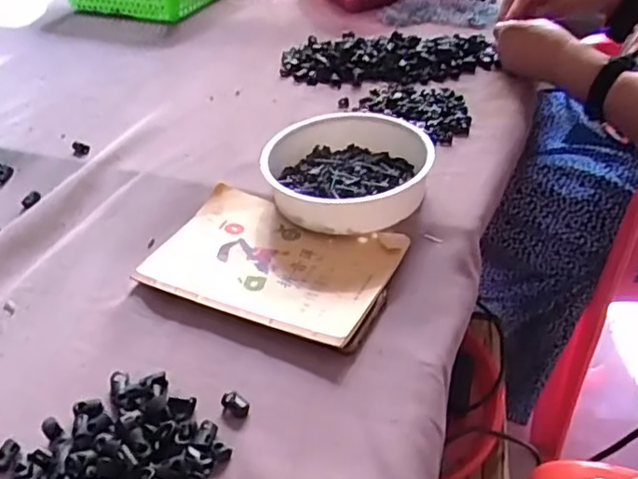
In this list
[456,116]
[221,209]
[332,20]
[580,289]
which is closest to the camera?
[221,209]

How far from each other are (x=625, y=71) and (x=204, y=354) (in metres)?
0.576

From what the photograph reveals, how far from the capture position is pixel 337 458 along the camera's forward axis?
1.340 ft

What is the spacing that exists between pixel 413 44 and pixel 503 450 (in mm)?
575

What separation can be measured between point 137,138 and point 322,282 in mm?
327

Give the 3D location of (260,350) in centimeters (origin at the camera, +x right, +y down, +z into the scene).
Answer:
(-4.7, 8.9, 49.2)

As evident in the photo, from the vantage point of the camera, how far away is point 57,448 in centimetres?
41.0

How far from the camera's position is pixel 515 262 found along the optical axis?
84.6 centimetres

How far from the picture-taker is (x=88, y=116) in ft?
2.624

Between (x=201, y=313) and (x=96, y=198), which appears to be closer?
(x=201, y=313)

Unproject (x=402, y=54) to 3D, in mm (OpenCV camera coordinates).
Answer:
(117, -259, 864)

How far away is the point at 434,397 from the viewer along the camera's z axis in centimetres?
44.9

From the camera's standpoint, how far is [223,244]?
1.890ft

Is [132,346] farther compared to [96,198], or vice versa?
[96,198]

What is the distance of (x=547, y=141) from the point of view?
3.048 ft

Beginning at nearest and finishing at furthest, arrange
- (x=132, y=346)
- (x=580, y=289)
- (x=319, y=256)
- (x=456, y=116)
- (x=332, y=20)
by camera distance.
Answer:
(x=132, y=346) < (x=319, y=256) < (x=456, y=116) < (x=580, y=289) < (x=332, y=20)

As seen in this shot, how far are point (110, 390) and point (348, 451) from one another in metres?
0.187

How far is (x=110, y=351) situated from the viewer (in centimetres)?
50.0

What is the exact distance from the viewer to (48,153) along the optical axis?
740 mm

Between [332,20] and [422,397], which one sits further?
[332,20]

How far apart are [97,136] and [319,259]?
0.354m

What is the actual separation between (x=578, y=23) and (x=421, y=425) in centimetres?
80.6

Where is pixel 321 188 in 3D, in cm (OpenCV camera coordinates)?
(0.3, -4.9, 59.5)
